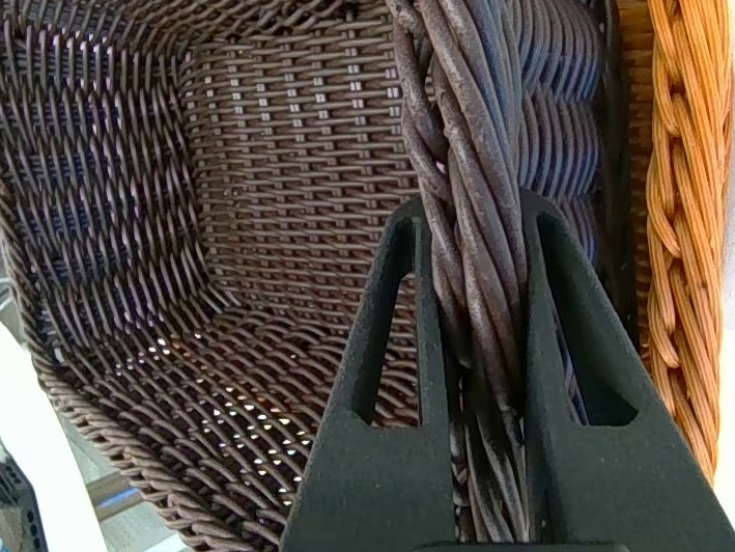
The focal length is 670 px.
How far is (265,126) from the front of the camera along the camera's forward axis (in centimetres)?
31.6

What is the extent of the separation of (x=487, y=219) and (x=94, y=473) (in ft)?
3.273

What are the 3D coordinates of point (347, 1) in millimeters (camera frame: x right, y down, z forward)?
(-8, -107, 258)

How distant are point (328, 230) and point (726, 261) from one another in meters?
0.165

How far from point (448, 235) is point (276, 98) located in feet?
0.724

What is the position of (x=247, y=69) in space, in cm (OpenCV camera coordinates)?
(-5.6, -9.8, 31.4)

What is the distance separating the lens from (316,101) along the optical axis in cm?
29.1

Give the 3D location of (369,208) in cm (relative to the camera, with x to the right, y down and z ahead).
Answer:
(0.1, -2.9, 28.5)

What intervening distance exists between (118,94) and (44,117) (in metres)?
0.039

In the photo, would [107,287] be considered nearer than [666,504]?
No

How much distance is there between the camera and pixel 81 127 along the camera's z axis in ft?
1.023

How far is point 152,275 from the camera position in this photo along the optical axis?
343 mm

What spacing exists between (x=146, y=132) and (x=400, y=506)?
0.301 metres

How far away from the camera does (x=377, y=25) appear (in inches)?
10.17

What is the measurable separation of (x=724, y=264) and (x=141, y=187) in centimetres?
26.5

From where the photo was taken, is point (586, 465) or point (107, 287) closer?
point (586, 465)

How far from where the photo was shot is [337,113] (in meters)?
0.284

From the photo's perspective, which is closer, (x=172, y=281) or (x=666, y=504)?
(x=666, y=504)

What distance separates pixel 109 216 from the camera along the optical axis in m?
0.325

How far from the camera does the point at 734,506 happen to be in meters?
0.255

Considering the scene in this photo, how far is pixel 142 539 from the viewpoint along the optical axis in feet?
3.196
